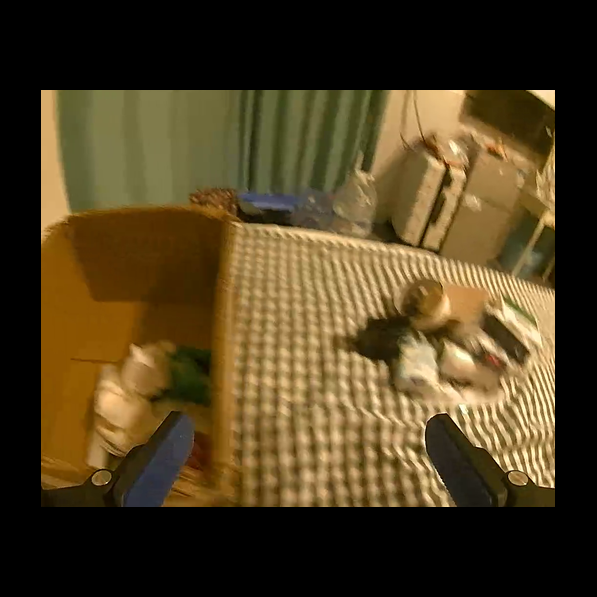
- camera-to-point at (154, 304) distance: 0.36m
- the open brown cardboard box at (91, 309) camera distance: 0.34m
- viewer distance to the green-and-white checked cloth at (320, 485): 0.23m
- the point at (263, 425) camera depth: 0.27m
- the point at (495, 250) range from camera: 1.71m
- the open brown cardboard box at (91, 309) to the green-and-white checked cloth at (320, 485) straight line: 0.36m
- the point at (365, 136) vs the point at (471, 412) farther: the point at (365, 136)
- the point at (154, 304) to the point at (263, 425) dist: 0.22m
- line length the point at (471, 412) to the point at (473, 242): 1.69m
